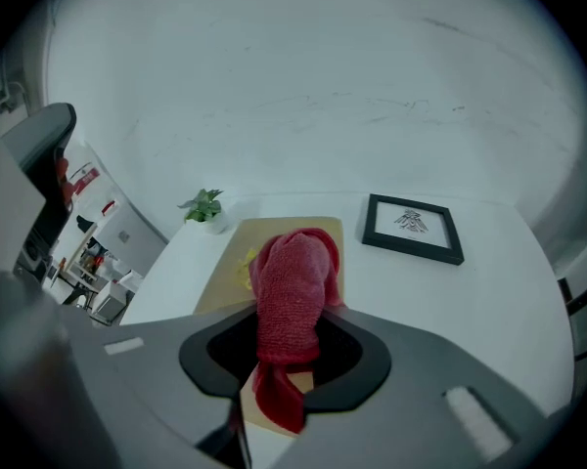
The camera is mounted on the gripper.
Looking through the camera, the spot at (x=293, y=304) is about three inches away.
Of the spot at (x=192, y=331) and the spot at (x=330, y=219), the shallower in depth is the spot at (x=192, y=331).
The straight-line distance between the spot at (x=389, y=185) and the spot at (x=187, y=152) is eighteen inches.
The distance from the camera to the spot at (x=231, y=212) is thirteen inches.
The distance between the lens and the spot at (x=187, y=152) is eleven inches.
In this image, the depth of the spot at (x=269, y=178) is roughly twelve inches.
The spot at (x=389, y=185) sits ten inches from the camera.
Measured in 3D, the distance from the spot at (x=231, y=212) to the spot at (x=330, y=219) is nine inches.
